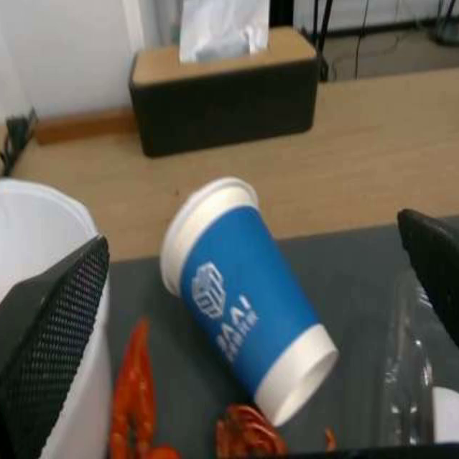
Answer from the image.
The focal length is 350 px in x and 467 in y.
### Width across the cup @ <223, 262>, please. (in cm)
About 6.8 cm.

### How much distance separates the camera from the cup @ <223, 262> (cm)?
About 23.5 cm.

